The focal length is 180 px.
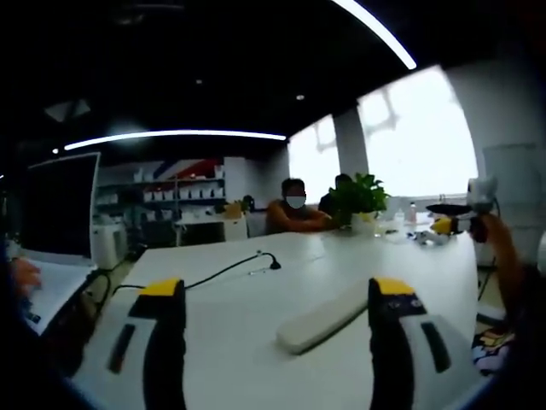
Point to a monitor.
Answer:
[60, 205]

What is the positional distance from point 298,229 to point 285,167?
355.6cm

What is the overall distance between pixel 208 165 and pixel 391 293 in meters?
5.346

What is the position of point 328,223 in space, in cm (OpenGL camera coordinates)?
(35.7, -15.3, -121.4)

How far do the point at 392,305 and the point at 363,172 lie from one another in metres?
2.944

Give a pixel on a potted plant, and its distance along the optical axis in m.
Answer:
(358, 198), 0.964 m

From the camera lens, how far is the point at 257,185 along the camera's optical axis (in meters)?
5.492

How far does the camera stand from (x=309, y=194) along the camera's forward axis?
388.1 centimetres

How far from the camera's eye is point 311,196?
3817 millimetres

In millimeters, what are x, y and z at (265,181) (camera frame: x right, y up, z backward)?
(-391, 630, -5568)

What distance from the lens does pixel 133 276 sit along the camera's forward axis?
0.429m

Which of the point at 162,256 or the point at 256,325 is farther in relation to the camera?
the point at 162,256

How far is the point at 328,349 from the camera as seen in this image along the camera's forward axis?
0.189 m

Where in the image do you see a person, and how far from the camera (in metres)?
[295, 209], 1.506 metres

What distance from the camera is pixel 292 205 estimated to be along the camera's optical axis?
149.0 cm

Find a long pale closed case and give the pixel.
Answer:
(324, 319)

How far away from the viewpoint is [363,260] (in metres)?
0.555

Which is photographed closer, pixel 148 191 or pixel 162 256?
pixel 162 256

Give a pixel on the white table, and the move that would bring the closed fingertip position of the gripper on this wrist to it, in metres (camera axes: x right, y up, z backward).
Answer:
(257,342), offset (-0.032, -0.177, -0.098)

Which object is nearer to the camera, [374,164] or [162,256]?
[162,256]

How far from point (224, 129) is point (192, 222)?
220.1 centimetres

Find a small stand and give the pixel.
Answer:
(271, 262)

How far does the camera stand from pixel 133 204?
10.154 ft
